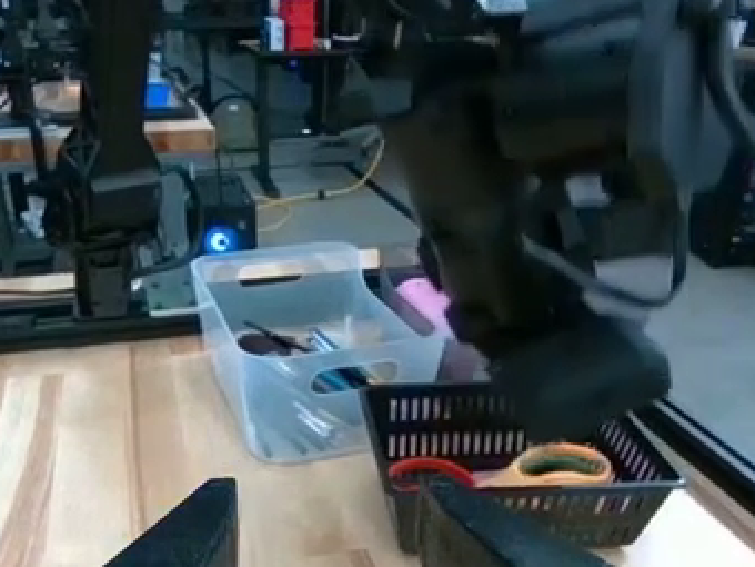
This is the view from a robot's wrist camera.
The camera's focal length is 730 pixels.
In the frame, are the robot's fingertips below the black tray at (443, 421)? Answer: yes
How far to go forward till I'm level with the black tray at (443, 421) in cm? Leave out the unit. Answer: 33
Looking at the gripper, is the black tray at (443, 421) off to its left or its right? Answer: right
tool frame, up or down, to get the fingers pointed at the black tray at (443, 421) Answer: down
